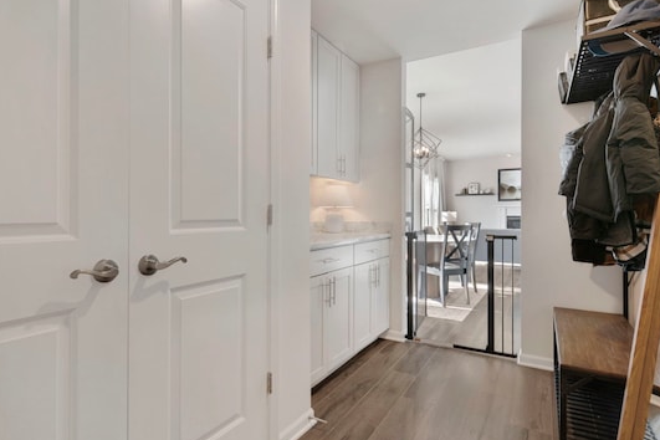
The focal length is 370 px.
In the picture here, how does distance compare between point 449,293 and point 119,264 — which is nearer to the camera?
point 119,264

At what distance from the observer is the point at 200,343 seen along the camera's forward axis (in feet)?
4.39

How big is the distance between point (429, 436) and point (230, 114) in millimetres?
1778

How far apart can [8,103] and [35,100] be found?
2.2 inches

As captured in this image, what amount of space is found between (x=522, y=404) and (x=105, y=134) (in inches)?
96.5

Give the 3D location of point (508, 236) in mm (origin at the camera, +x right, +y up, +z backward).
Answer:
(1441, -131, -2953)

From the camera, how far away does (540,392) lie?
230cm

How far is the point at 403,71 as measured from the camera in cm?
312

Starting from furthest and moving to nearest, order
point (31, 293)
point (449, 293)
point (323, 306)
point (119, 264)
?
point (449, 293), point (323, 306), point (119, 264), point (31, 293)

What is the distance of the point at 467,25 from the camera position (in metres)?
2.55

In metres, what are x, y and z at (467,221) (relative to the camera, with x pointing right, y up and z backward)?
(3.70, -0.04, -9.81)

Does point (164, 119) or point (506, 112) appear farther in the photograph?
point (506, 112)

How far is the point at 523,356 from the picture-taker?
2.69 metres

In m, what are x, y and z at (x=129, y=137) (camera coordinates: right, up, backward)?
(-0.60, 0.25, -1.09)

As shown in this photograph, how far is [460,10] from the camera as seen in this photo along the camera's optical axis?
237 centimetres

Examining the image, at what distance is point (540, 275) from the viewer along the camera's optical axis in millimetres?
2624

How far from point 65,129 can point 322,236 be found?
1989mm

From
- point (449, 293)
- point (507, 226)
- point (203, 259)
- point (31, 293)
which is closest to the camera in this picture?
point (31, 293)

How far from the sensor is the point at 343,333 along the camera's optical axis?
254 centimetres

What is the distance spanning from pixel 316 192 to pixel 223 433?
215 cm

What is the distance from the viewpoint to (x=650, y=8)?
1343 millimetres

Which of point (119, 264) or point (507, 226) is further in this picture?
point (507, 226)

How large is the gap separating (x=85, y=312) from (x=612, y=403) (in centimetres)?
264
